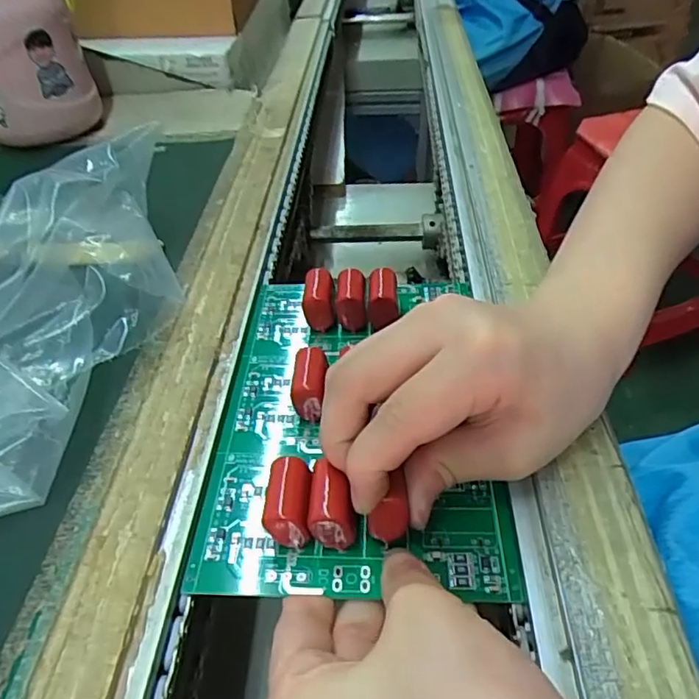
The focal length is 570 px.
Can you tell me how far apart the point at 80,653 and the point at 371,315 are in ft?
0.63

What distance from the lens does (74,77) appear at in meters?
0.47

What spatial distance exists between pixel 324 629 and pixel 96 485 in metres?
0.11

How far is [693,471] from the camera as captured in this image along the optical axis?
366 mm

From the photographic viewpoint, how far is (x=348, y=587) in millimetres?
210

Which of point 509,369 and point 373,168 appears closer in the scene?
point 509,369

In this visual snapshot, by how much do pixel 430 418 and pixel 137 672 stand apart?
0.413 feet

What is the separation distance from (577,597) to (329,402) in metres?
0.11

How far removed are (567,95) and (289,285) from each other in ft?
4.12

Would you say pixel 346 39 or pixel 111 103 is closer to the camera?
pixel 111 103

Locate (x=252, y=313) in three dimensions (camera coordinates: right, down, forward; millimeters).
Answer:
(-55, -20, 322)

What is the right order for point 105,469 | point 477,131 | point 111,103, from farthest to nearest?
point 111,103 → point 477,131 → point 105,469

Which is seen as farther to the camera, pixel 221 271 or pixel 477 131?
pixel 477 131

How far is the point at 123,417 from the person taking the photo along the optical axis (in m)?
0.26

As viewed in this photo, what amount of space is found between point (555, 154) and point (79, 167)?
4.400 feet

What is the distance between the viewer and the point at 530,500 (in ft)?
0.73

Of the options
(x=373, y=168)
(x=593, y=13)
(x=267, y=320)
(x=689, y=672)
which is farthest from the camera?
(x=593, y=13)

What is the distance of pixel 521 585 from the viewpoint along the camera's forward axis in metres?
0.21

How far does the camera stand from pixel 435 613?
0.509 ft

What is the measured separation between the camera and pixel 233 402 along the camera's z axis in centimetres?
27.5

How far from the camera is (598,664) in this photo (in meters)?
0.18

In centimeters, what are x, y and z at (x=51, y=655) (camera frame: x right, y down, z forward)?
(-9.6, 9.9, 18.4)

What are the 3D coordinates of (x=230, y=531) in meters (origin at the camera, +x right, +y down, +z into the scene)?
(-0.047, 0.072, 0.227)
